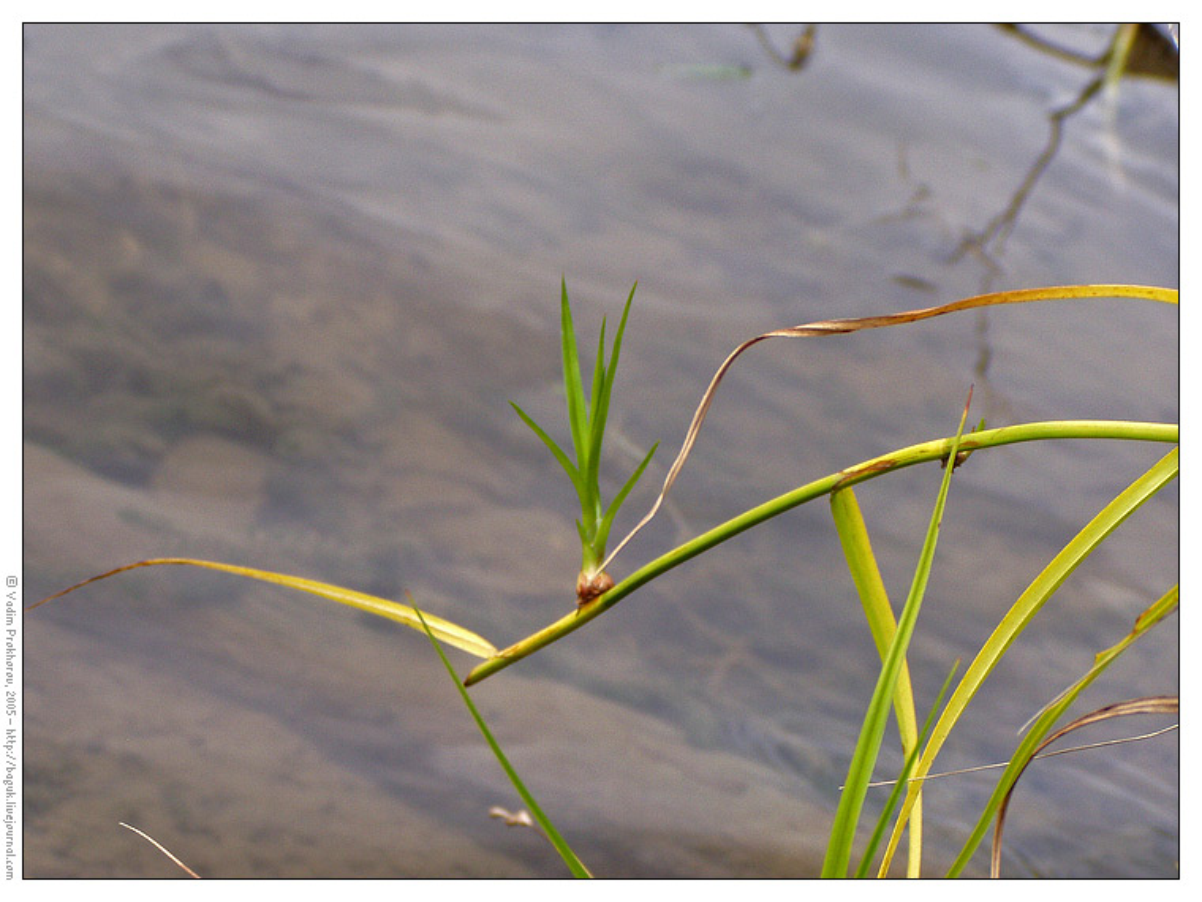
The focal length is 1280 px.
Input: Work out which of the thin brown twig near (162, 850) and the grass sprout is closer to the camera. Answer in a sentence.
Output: Between the thin brown twig near (162, 850) and the grass sprout, the one more in the foreground is the grass sprout.
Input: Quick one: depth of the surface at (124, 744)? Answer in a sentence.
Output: The depth at the surface at (124, 744) is 46.6 cm.
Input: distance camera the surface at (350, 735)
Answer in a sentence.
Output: Relative to the camera, the surface at (350, 735) sits at a depth of 49.4 cm.
